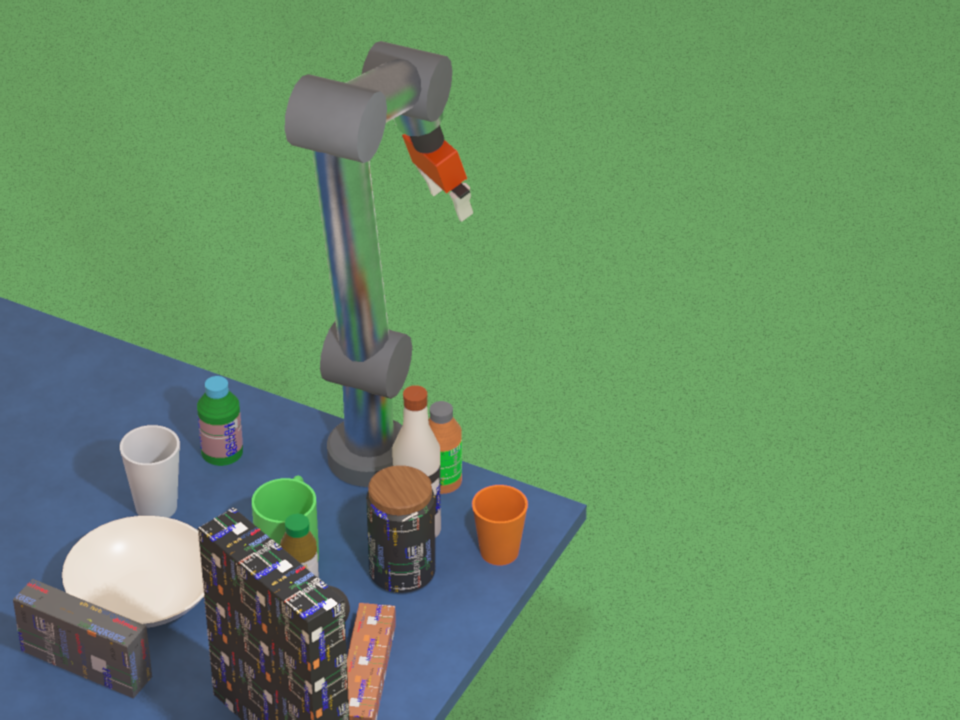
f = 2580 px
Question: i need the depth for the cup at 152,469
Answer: ~328 centimeters

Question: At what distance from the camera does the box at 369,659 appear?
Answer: ~312 centimeters

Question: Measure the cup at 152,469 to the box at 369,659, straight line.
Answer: ~39 centimeters

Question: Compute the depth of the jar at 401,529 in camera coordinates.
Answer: ~318 centimeters

